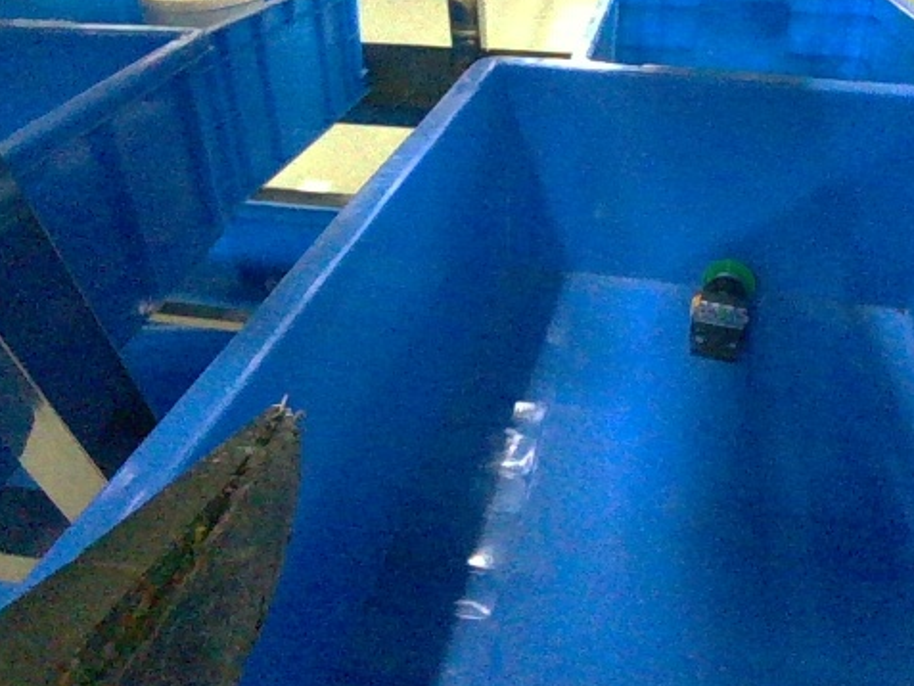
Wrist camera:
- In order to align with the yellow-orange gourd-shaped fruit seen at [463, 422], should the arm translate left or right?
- no yellow-orange gourd-shaped fruit in this image
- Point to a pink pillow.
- not in this picture
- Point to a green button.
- [723, 307]
